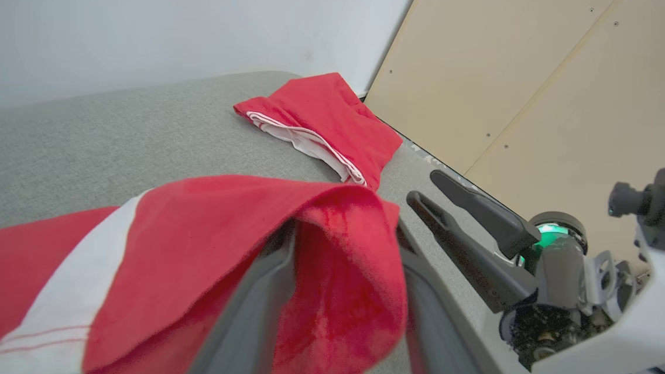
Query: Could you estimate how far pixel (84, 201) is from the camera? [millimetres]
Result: 221 millimetres
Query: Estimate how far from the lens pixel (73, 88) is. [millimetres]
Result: 437 millimetres
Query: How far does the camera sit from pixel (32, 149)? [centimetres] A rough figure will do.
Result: 24 centimetres
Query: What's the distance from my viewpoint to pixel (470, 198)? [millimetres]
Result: 188 millimetres
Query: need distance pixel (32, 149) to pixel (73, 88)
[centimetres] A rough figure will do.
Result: 27 centimetres
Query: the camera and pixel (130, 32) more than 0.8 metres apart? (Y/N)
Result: N
